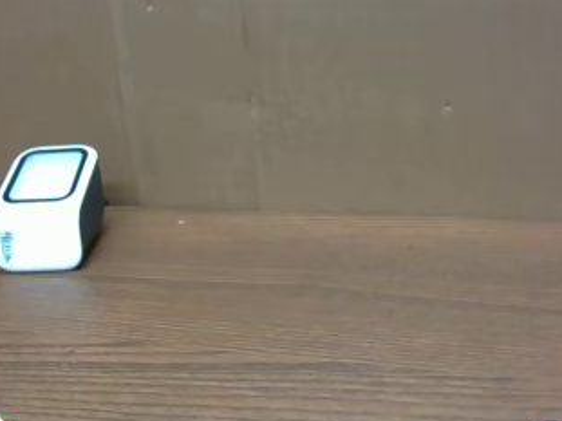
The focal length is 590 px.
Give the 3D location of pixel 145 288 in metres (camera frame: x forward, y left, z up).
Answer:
(0.509, 0.120, -0.069)

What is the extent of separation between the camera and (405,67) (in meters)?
0.57

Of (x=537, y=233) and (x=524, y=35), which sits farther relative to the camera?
(x=537, y=233)

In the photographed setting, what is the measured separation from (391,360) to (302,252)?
0.18 metres

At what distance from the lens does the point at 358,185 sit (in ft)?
2.05

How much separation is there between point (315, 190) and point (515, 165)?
199mm

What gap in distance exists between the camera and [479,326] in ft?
1.43

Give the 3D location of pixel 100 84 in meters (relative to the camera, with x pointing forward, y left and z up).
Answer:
(0.643, 0.200, 0.140)

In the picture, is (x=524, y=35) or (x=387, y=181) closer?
(x=524, y=35)

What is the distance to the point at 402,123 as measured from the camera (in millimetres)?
589

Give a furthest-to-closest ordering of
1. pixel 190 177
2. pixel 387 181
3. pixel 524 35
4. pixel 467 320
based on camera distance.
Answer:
pixel 190 177, pixel 387 181, pixel 524 35, pixel 467 320

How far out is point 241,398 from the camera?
1.224ft

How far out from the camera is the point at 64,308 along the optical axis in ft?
1.58

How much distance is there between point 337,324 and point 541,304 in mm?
158

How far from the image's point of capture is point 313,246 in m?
0.57

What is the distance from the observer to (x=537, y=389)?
0.37 m

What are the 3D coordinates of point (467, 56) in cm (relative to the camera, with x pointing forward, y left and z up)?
(55.1, -16.9, 14.0)

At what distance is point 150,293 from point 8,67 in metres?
0.35

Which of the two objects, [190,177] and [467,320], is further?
[190,177]

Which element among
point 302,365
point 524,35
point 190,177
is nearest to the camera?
point 302,365

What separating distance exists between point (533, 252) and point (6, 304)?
18.46 inches

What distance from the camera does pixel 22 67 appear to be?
0.66 metres

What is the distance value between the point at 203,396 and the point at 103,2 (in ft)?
1.41
